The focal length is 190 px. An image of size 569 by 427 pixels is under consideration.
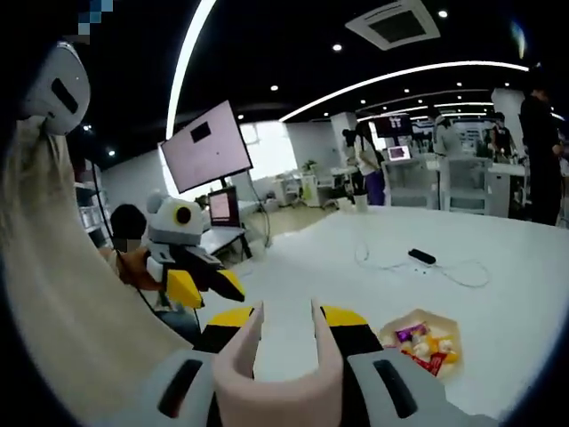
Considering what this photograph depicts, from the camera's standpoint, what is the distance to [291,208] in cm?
476.5

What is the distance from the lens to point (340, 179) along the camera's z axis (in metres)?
3.905

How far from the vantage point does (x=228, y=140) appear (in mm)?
780

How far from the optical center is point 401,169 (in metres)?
1.487

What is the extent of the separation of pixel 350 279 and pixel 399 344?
29.7 cm

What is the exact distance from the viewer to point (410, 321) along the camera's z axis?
31.6cm

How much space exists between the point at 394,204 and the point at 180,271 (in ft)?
6.157

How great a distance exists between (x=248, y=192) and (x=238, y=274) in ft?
14.284

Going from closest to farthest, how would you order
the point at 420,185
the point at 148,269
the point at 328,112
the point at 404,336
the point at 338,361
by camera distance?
the point at 338,361
the point at 148,269
the point at 404,336
the point at 420,185
the point at 328,112

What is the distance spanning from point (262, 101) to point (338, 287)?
15.139 ft

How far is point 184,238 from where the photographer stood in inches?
9.03

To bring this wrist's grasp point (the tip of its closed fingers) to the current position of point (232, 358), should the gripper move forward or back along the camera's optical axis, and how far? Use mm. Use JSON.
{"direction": "back", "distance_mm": 74}

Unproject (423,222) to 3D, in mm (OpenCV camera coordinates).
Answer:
(667, 14, 750)

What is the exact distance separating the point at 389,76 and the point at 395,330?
4126 millimetres

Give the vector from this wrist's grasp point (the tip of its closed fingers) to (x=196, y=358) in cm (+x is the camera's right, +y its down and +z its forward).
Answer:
(-4.5, -0.4, -7.8)

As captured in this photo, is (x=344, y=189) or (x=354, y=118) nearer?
(x=344, y=189)

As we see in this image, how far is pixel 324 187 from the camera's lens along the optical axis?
12.891ft

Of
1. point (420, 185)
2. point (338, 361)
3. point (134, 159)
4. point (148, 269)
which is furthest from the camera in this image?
point (134, 159)

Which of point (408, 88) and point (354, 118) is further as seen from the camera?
point (354, 118)

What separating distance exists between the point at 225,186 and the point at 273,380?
98.5cm

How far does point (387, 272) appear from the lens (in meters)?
0.531

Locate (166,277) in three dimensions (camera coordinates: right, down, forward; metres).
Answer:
(-0.127, 0.060, 0.161)

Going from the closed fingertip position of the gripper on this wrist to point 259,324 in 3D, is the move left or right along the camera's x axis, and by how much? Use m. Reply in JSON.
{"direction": "left", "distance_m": 0.027}

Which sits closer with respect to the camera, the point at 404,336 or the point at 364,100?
the point at 404,336

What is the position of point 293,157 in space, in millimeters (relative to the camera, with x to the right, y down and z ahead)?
(185, -1919, 5521)

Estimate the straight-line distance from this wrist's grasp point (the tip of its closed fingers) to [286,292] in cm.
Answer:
49.5

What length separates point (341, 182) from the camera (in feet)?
12.862
